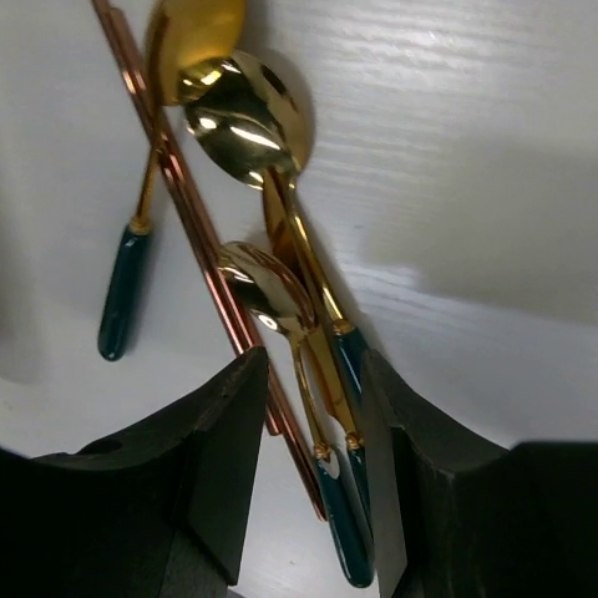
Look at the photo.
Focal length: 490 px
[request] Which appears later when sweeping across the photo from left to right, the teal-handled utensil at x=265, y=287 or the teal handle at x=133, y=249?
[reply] The teal-handled utensil.
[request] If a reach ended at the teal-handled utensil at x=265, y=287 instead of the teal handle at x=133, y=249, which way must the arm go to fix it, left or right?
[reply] Left.
